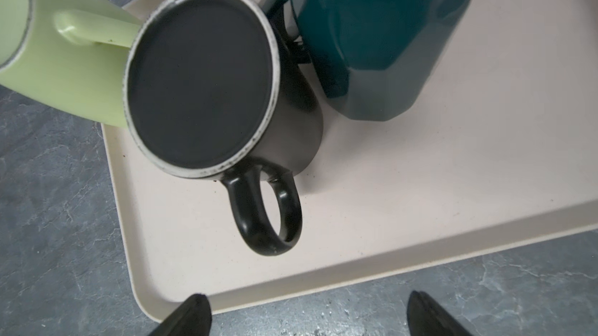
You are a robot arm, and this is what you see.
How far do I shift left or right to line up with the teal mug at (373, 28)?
22 mm to the right
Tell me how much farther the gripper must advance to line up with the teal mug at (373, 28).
35 mm
